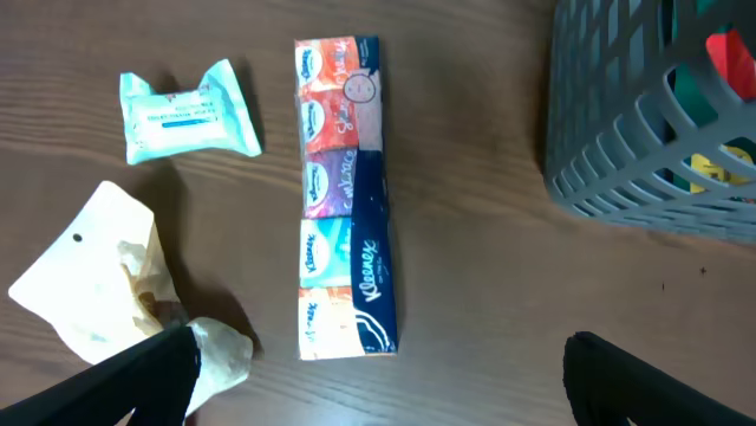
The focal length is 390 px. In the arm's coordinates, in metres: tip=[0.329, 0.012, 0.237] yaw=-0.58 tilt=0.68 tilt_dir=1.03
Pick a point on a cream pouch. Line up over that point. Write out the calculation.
Cream pouch: at (100, 266)
Going straight down, the gripper lands at: (384, 316)
Error right in the image ≈ -0.249 m
Error up in the image ≈ 0.037 m
Image right, in the arm's axes = (cos(yaw), sin(yaw)) = (cos(-0.58), sin(-0.58)) = (0.836, -0.548)
Image up, in the arm's axes = (-sin(yaw), cos(yaw)) = (0.548, 0.836)
Move = error right × image right + error up × image up = -0.249 × (0.836, -0.548) + 0.037 × (0.548, 0.836) = (-0.188, 0.167) m
Target = tip + move = (0.329, 0.012) + (-0.188, 0.167) = (0.141, 0.179) m
Length of the move = √((-0.188)² + 0.167²) = 0.251 m
Lined up already (within 0.02 m)? 0.251 ≥ 0.02, so no
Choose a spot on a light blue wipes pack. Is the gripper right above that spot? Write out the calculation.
Light blue wipes pack: at (190, 114)
Going straight down, the gripper lands at: (384, 316)
Error right in the image ≈ -0.170 m
Error up in the image ≈ 0.167 m
Image right, in the arm's axes = (cos(yaw), sin(yaw)) = (cos(-0.58), sin(-0.58)) = (0.836, -0.548)
Image up, in the arm's axes = (-sin(yaw), cos(yaw)) = (0.548, 0.836)
Move = error right × image right + error up × image up = -0.170 × (0.836, -0.548) + 0.167 × (0.548, 0.836) = (-0.051, 0.233) m
Target = tip + move = (0.329, 0.012) + (-0.051, 0.233) = (0.278, 0.245) m
Length of the move = √((-0.051)² + 0.233²) = 0.239 m
Lined up (within 0.02 m)? 0.239 ≥ 0.02, so no
